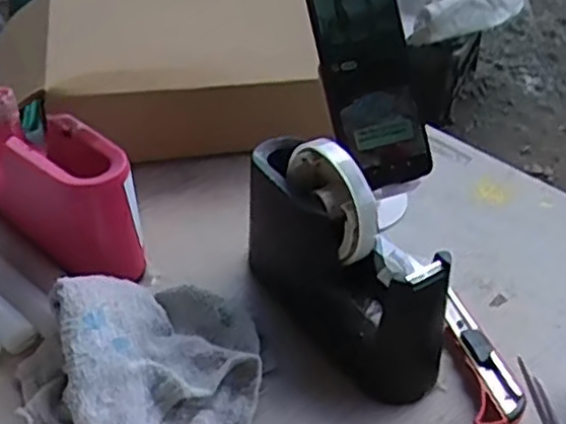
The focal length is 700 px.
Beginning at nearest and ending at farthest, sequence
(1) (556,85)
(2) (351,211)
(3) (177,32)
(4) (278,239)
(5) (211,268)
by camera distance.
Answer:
(2) (351,211) < (4) (278,239) < (5) (211,268) < (3) (177,32) < (1) (556,85)

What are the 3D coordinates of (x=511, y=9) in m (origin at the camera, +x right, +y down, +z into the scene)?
(0.732, -0.648, 2.201)

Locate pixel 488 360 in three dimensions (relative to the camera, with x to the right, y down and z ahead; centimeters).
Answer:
(13.6, 9.9, 45.8)

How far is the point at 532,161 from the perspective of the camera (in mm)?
2143

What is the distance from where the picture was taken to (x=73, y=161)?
52.9 cm

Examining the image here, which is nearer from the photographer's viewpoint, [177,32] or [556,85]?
[177,32]

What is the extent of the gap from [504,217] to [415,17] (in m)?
1.47

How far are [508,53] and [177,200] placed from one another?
236.3cm

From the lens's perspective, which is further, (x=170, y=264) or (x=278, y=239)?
(x=170, y=264)

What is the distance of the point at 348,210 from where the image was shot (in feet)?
1.43

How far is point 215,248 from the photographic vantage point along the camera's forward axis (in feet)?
1.92

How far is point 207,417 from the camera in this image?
1.424 ft

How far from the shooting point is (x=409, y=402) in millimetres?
451

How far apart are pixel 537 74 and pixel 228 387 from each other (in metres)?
2.38

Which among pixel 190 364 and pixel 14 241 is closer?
pixel 190 364

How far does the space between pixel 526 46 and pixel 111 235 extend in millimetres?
2522

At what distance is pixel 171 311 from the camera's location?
502 millimetres

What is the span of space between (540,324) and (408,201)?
0.559 ft

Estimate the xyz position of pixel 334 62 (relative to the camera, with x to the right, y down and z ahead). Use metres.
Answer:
(0.040, -0.116, 0.538)

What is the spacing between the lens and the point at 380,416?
1.463 feet

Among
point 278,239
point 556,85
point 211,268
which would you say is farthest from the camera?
point 556,85

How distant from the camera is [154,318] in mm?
483
